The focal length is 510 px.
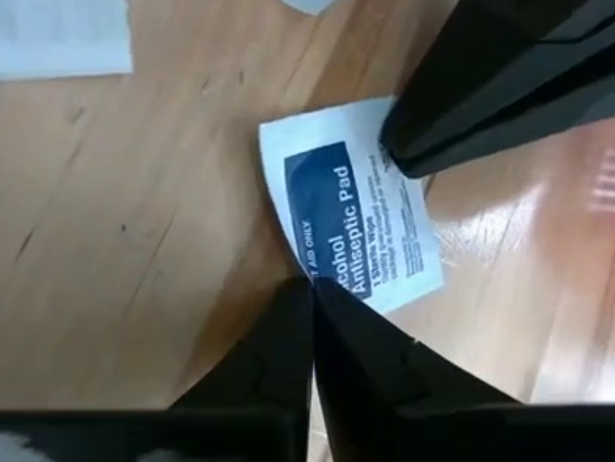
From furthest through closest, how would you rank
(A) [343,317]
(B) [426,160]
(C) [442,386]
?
(B) [426,160]
(A) [343,317]
(C) [442,386]

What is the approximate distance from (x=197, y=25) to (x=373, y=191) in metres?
0.050

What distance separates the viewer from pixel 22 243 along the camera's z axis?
6.9 cm

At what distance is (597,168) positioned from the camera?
0.605 feet

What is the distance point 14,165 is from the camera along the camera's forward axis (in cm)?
6.7

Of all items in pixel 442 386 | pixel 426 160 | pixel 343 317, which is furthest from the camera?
pixel 426 160

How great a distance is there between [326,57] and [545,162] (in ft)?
0.303

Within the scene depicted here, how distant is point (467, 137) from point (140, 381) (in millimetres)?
78

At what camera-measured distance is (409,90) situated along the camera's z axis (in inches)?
4.33

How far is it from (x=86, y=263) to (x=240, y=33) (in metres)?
0.047

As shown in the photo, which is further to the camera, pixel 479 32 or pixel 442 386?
pixel 479 32

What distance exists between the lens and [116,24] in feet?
0.242

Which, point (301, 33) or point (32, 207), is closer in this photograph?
point (32, 207)

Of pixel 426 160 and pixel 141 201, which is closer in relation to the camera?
pixel 141 201

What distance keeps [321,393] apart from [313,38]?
0.227 ft

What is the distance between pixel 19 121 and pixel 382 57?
0.245 feet

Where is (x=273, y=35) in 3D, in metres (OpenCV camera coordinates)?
(-0.006, -0.036, 0.092)

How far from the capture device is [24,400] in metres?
0.071

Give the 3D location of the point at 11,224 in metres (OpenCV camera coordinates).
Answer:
(-0.041, -0.001, 0.068)

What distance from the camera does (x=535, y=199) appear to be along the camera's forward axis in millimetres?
160

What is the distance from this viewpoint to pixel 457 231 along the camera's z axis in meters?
0.134

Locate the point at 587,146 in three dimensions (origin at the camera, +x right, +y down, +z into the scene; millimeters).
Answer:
(95, -29, 179)

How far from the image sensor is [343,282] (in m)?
0.109
